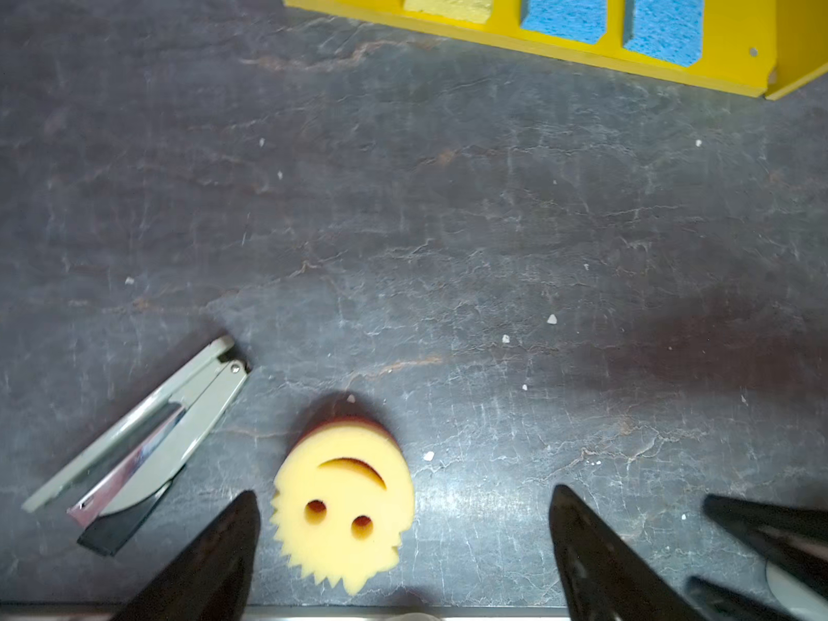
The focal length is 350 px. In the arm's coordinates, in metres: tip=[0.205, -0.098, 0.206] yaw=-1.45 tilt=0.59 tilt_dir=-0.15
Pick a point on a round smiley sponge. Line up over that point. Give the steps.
Round smiley sponge: at (344, 501)
Spot straight below the gripper: (363, 397)
Offset right in the image ≈ -0.014 m
Offset up in the image ≈ -0.061 m
Image right, in the arm's axes = (cos(yaw), sin(yaw)) = (cos(-1.45), sin(-1.45)) = (0.121, -0.993)
Image up, in the arm's axes = (-sin(yaw), cos(yaw)) = (0.993, 0.121)
Move = offset right · image right + offset up · image up = -0.014 · (0.121, -0.993) + (-0.061) · (0.993, 0.121) = (-0.062, 0.007) m
New position = tip + move = (0.205, -0.098) + (-0.062, 0.007) = (0.143, -0.091) m
Length of the move = √((-0.062)² + 0.007²) = 0.062 m
Lined up before moving (within 0.02 m)? 0.062 ≥ 0.02, so no
